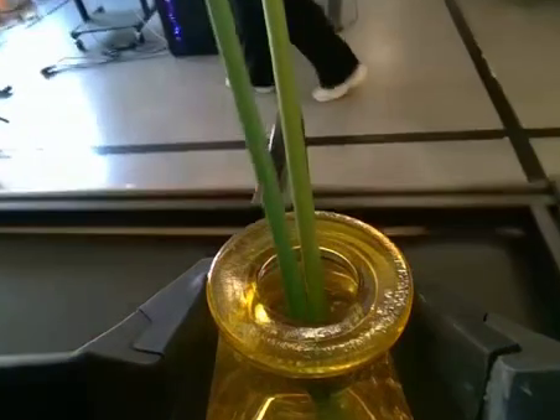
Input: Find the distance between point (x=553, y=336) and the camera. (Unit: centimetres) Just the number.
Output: 17.9
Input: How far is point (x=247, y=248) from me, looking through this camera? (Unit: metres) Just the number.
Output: 0.096
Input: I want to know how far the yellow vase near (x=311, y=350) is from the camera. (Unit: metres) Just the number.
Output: 0.077
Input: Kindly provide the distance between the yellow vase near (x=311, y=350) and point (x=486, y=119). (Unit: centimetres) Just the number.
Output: 196.1
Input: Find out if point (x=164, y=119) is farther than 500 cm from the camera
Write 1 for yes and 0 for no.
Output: 0
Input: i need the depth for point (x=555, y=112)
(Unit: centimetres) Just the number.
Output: 175.1
